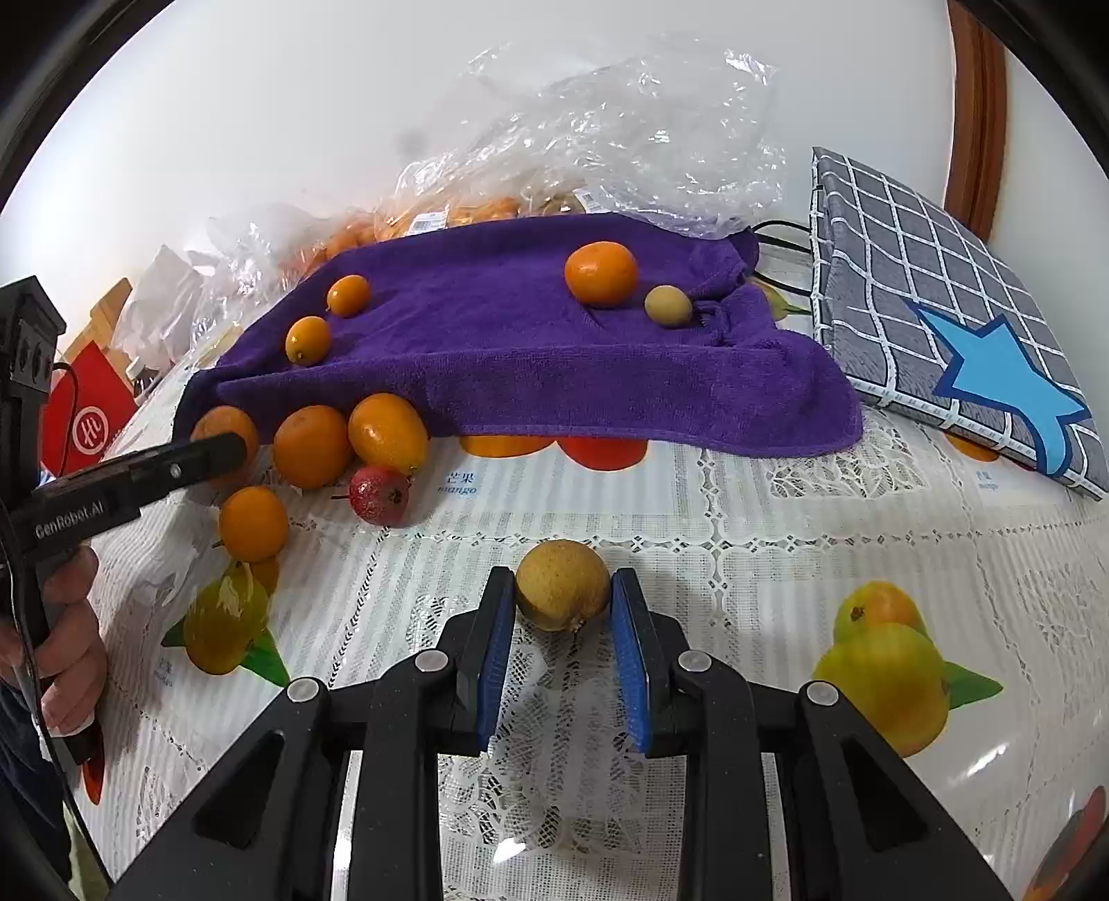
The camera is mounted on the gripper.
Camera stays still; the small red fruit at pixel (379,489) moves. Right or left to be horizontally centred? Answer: right
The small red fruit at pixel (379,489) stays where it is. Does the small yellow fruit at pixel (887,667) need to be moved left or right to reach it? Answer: left
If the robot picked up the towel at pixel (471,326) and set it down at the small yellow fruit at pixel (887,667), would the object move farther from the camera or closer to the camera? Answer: closer
